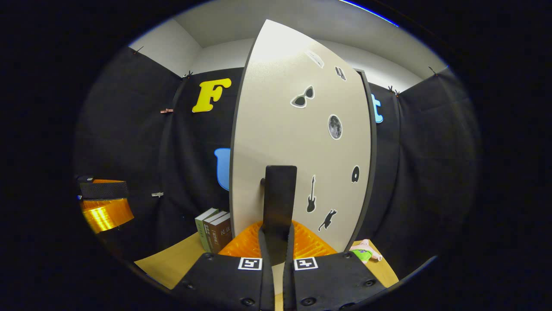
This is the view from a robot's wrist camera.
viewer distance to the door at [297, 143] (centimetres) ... 17.8
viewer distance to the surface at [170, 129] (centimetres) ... 79.7
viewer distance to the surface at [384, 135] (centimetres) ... 77.2
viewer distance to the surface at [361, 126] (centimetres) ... 28.8
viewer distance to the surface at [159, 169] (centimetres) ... 76.9
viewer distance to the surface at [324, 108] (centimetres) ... 20.7
